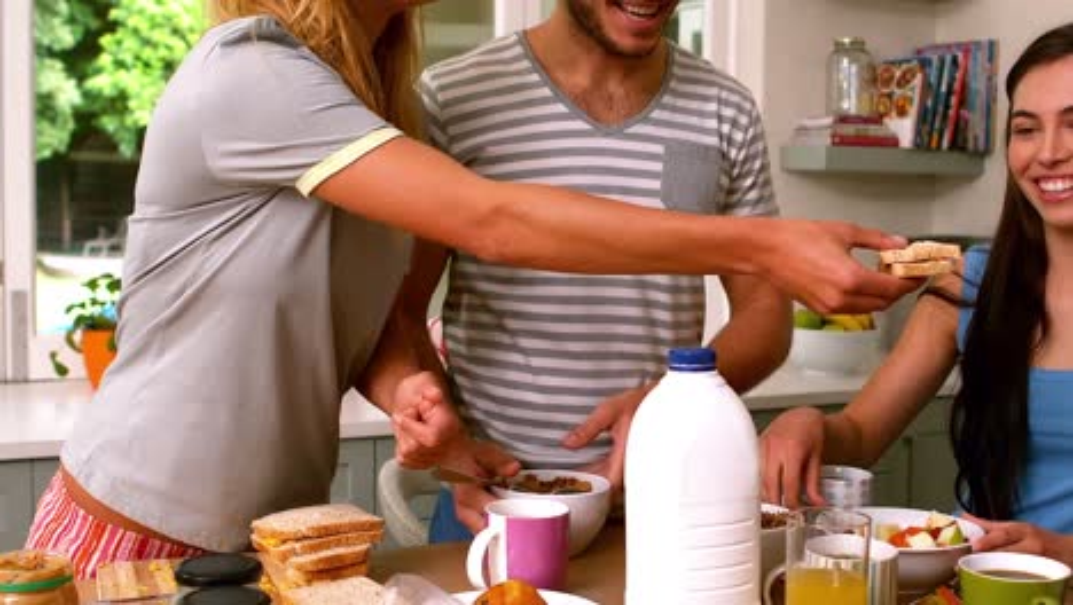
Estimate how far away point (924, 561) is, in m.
1.235
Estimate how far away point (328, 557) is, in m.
1.205
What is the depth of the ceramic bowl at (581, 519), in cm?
132.7
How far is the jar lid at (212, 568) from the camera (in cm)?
115.9
